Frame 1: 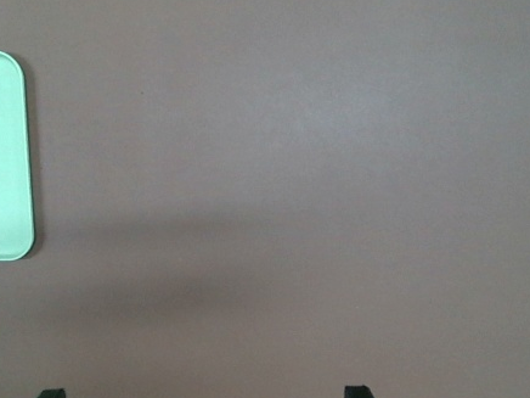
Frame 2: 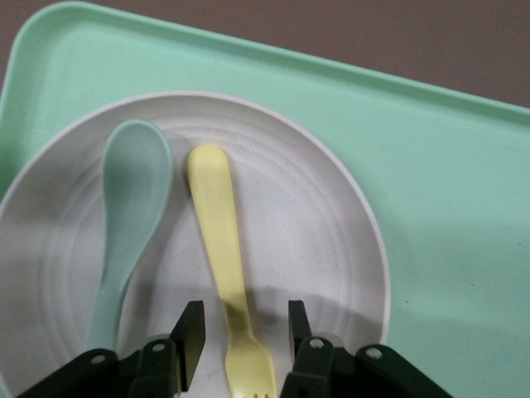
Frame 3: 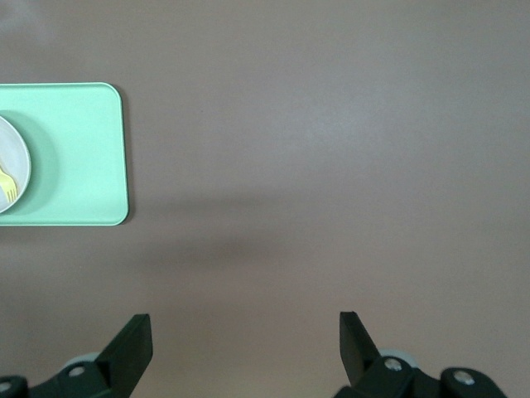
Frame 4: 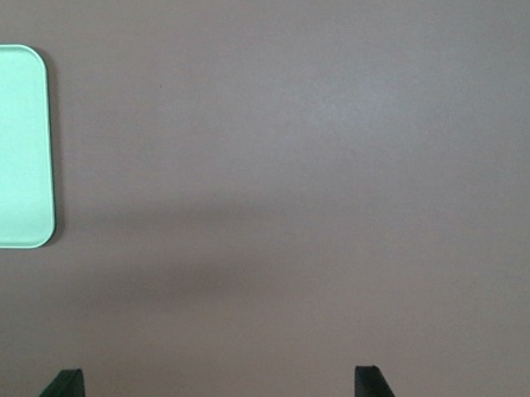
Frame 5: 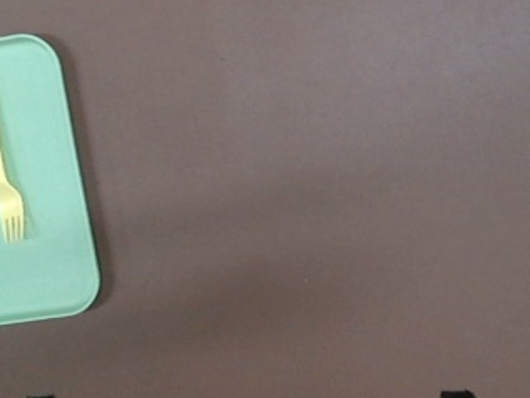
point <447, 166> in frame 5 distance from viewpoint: 0.57 m.
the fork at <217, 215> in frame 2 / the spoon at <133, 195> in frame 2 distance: 0.04 m.
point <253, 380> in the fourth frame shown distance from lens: 0.63 m.
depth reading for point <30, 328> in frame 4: 0.62 m.
